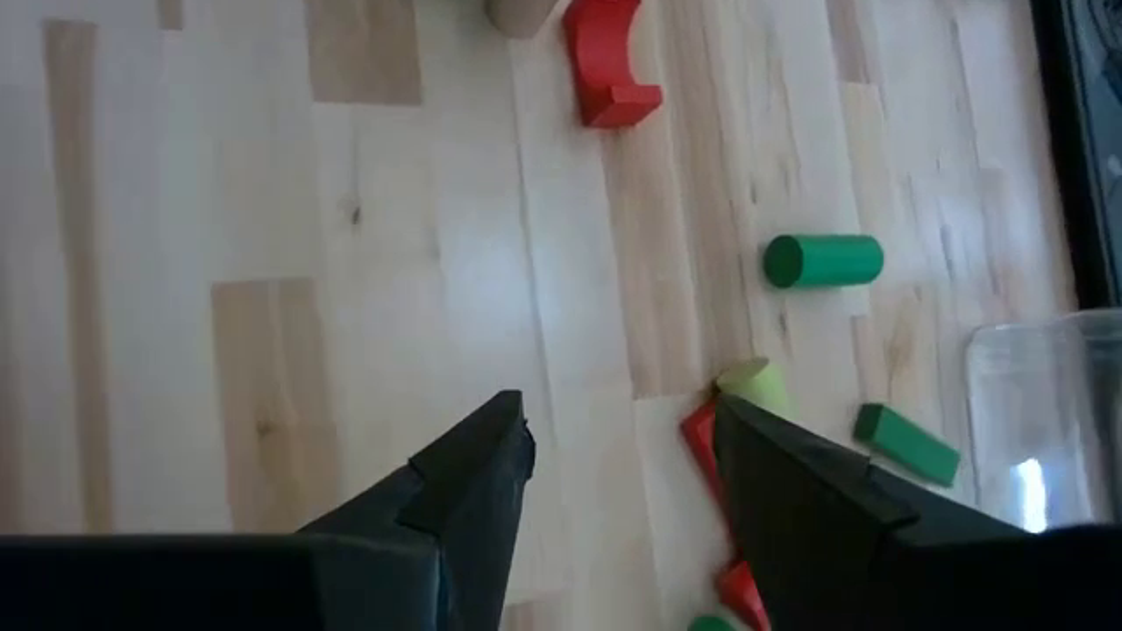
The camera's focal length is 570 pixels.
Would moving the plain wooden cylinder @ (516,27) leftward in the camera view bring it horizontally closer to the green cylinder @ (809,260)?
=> no
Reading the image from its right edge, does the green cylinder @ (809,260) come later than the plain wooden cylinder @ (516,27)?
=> no
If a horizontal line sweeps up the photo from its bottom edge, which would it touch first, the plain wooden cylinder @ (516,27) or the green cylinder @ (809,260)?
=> the green cylinder
